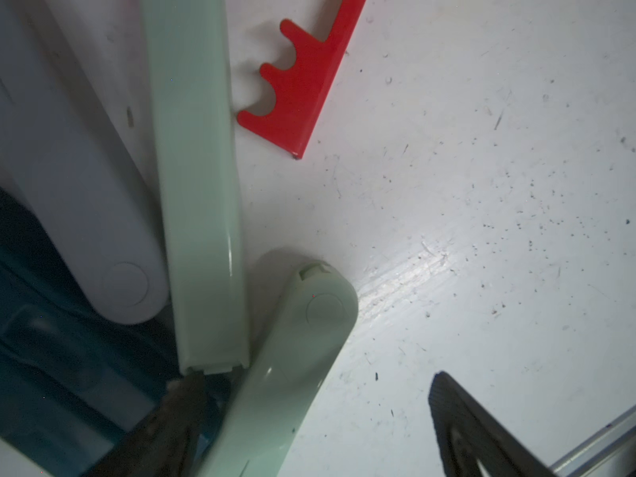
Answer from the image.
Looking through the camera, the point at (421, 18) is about 13.5 cm away.
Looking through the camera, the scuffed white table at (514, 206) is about 15.5 cm away.
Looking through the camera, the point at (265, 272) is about 13.6 cm away.
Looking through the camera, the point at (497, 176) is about 15.1 cm away.
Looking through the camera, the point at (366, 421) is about 15.4 cm away.
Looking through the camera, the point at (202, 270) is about 10.5 cm away.
